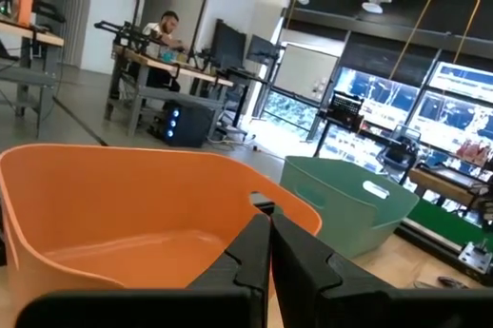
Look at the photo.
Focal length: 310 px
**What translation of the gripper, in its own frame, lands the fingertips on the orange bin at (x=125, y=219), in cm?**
Left by 14.6 centimetres / down by 11.6 centimetres / forward by 22.2 centimetres.

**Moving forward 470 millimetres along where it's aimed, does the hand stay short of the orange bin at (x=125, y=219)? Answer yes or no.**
No.

